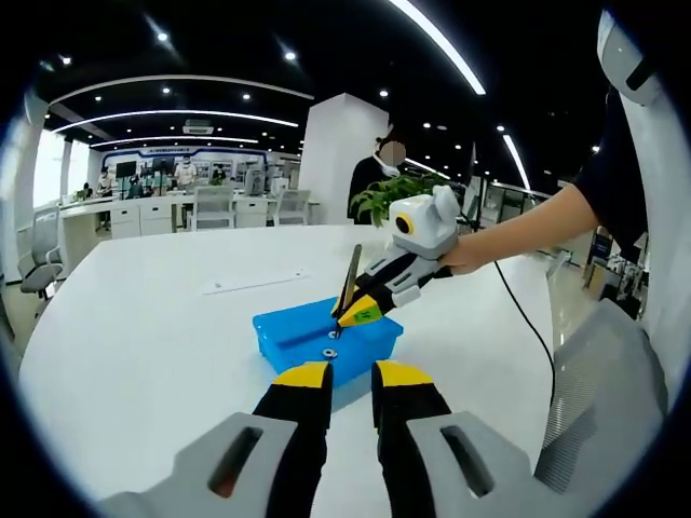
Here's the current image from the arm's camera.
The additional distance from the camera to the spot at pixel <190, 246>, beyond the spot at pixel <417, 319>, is 0.21 m.
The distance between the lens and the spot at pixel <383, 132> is 3.51 m.
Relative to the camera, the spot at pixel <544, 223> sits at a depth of 0.21 m.
